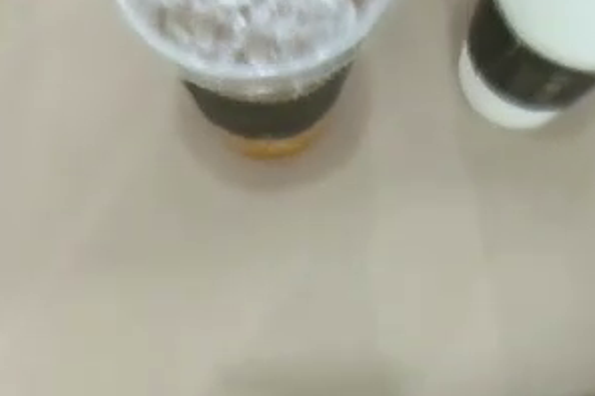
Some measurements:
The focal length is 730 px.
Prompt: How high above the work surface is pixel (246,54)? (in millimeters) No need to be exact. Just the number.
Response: 158

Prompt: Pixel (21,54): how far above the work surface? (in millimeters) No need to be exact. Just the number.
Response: 0

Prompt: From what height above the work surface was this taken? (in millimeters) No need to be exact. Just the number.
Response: 339

